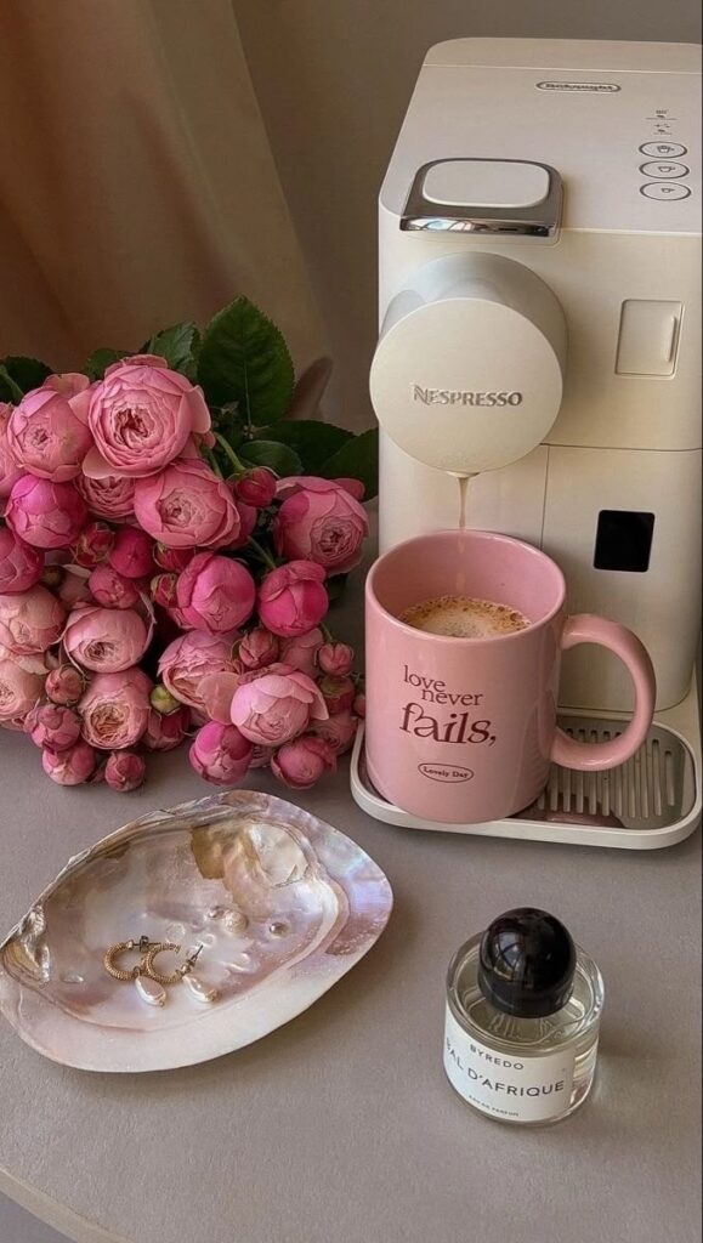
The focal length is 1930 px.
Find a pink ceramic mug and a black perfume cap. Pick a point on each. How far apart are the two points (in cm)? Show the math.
Pink ceramic mug: at (478, 685), depth ≈ 78.3 cm
Black perfume cap: at (526, 964), depth ≈ 68.8 cm
Gap in the image plane ≈ 9.7 cm
Depth gap = 78.3 − 68.8 = 9.5 cm
Straight-line distance = √(gap in the image plane² + depth gap²) = √(9.7² + 9.5²) = 13.6 cm
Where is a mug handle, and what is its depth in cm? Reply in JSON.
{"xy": [640, 682], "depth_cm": 80.0}
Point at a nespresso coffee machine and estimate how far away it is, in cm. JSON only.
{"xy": [557, 374], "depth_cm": 74.7}
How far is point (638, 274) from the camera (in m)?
0.76
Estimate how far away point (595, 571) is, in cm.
84.3
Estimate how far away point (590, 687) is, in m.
0.88
